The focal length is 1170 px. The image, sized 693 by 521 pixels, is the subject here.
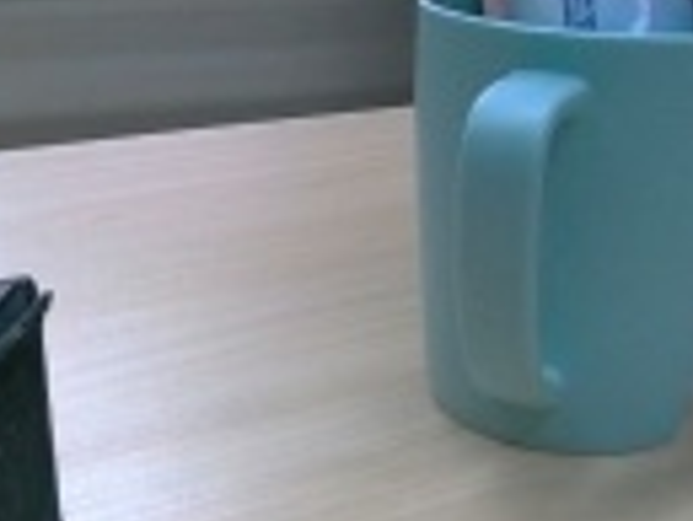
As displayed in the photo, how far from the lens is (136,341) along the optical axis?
13.01 inches

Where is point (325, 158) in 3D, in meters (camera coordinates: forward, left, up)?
(0.526, 0.009, 0.046)

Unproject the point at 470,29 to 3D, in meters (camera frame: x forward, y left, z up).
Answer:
(0.246, -0.026, 0.049)

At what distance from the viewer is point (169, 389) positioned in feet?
0.99

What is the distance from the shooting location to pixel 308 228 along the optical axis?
1.420ft

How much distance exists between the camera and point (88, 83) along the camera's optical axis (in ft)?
5.12

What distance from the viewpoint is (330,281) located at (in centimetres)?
38.1

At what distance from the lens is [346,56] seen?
69.81 inches

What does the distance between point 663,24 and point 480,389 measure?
0.09 m

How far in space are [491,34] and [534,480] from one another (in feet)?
0.33

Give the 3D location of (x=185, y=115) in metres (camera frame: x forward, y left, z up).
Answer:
(1.659, 0.227, 0.204)

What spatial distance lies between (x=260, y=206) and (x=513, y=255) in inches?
9.40

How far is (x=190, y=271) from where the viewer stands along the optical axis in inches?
15.14

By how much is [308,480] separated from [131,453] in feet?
0.14

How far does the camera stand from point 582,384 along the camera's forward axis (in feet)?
0.87

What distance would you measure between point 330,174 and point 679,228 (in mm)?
263

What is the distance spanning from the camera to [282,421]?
28.7 centimetres
